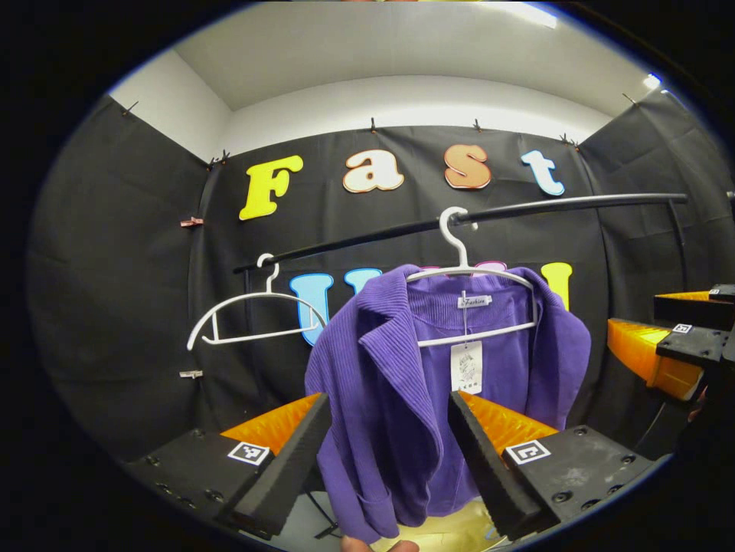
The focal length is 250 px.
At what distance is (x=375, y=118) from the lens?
1.068 m

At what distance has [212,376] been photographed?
2.640 ft

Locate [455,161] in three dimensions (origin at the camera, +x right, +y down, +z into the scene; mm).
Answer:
(354, -543, 864)

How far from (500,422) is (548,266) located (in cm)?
89.0

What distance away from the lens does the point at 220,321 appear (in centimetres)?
85.1

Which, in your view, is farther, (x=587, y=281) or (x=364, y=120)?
(x=364, y=120)

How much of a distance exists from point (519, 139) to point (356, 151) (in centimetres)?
80.5

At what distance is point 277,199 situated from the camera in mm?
907

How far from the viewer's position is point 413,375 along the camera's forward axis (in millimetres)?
196

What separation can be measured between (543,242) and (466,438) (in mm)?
943

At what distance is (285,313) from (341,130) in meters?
0.959

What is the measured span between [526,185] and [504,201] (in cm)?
16.4

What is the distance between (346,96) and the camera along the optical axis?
3.890 feet

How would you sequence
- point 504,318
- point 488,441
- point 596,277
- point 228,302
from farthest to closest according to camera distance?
1. point 596,277
2. point 228,302
3. point 504,318
4. point 488,441

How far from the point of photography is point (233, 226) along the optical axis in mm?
904

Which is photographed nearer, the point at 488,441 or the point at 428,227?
the point at 488,441

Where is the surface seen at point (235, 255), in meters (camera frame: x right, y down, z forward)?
(-0.534, -0.094, 0.883)

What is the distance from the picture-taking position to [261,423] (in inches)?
3.74

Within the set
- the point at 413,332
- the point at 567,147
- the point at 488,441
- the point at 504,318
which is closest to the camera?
the point at 488,441

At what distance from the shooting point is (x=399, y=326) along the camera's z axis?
0.728 feet

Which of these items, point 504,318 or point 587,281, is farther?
point 587,281

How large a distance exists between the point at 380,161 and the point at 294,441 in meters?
1.029

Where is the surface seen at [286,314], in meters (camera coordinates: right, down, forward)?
(-0.288, 0.153, 0.825)
